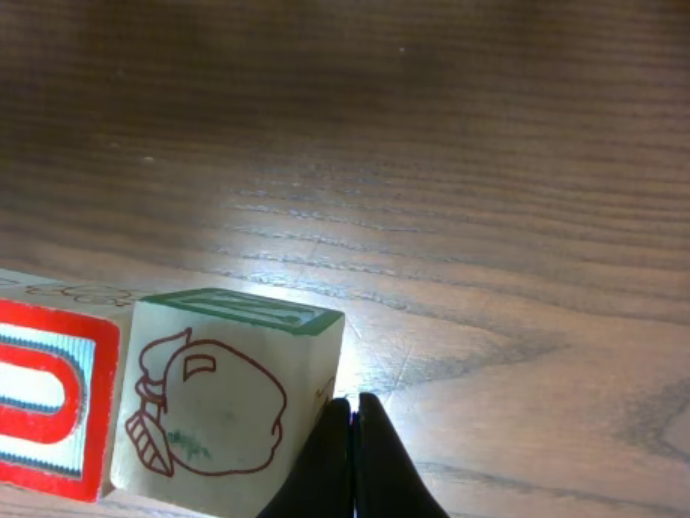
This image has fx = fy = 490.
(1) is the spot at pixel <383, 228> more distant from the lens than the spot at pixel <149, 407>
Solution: yes
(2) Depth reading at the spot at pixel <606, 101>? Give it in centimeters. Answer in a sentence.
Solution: Its depth is about 16.8 cm.
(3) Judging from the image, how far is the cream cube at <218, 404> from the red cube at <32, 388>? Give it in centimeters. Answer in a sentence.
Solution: I get 3.2 cm.
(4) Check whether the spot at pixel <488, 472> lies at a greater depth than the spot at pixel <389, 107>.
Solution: yes
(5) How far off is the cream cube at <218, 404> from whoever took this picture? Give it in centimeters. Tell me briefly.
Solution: About 7.0 cm from the camera.
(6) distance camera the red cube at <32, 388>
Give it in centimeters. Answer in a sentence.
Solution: Its depth is about 7.6 cm.
